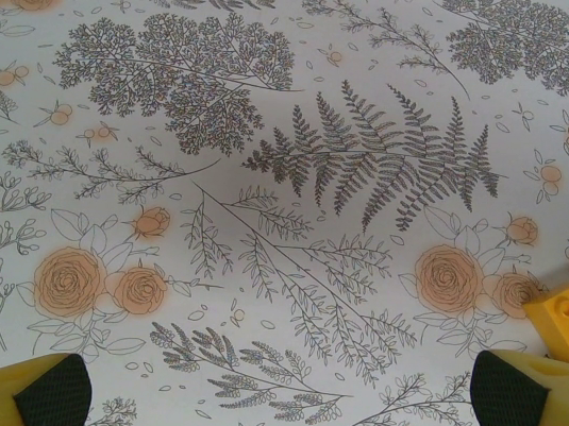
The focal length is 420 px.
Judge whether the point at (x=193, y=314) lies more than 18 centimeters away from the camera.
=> Yes
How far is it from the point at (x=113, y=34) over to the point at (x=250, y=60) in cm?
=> ~9.5 centimeters
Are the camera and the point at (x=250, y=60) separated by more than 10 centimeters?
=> Yes
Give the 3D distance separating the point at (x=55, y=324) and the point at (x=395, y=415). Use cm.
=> ~19.0 centimeters
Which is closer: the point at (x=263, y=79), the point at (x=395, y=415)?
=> The point at (x=395, y=415)
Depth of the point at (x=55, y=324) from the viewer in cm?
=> ~22.1 centimeters
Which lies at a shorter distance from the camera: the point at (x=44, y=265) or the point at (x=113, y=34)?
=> The point at (x=44, y=265)
